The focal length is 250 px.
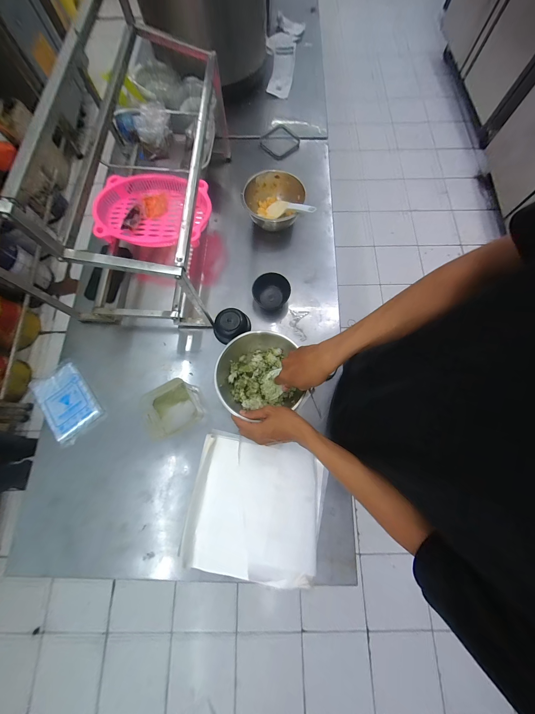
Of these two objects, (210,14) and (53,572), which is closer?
(53,572)

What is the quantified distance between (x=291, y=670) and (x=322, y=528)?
1.31 m

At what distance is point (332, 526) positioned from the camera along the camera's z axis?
1.616 ft

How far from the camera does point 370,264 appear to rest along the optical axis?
1.65 meters

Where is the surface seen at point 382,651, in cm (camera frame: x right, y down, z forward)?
(56.6, 144.4, 120.5)

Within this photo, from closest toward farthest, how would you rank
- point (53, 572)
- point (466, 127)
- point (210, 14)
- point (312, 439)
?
point (312, 439)
point (53, 572)
point (210, 14)
point (466, 127)

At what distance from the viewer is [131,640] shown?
3.687 feet

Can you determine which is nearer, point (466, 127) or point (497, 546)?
point (497, 546)

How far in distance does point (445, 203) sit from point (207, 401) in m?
2.14

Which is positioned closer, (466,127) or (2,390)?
(2,390)

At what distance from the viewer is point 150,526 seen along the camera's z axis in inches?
19.65

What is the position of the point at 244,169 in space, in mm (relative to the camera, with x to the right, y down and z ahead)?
(-75, -608, 798)

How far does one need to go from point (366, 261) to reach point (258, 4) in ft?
4.00

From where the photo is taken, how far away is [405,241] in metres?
1.66

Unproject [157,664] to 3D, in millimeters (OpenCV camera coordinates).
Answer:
(-503, 1406, 1124)

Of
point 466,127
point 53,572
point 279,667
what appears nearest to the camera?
point 53,572

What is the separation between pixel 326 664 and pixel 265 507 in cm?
135.1

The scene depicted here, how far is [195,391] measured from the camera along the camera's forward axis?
575mm

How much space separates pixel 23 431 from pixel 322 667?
1.93 metres

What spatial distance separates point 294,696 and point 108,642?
34.79 inches

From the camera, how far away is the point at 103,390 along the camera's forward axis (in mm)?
563

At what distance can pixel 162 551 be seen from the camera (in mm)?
489

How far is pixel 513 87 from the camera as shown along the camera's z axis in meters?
1.64
